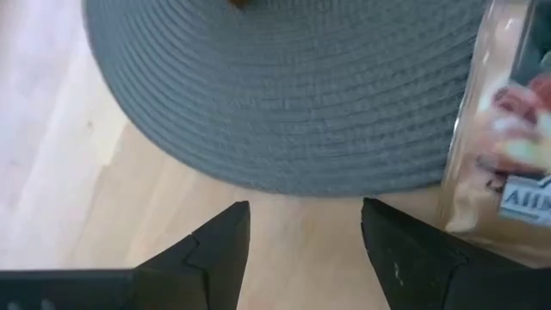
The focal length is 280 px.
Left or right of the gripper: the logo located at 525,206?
right
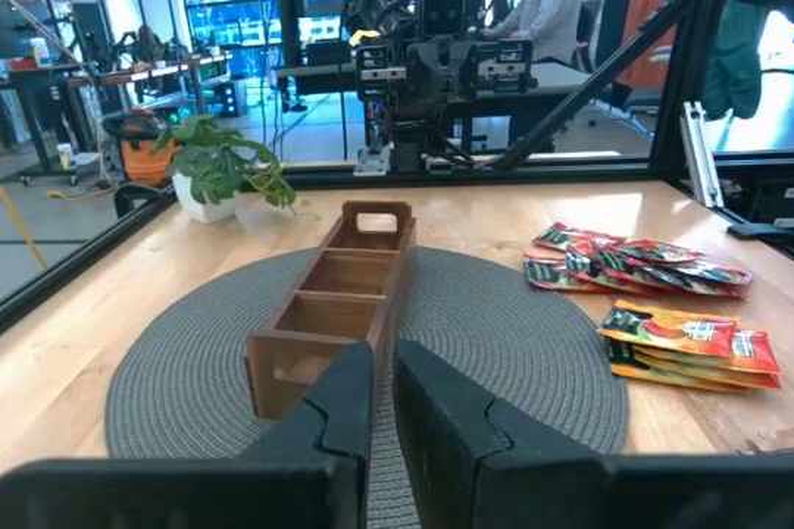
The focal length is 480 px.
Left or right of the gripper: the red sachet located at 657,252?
right
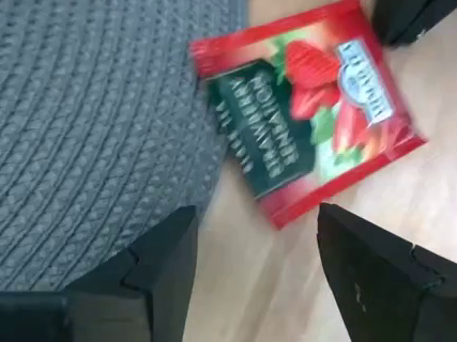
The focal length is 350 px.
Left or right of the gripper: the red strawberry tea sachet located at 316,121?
right
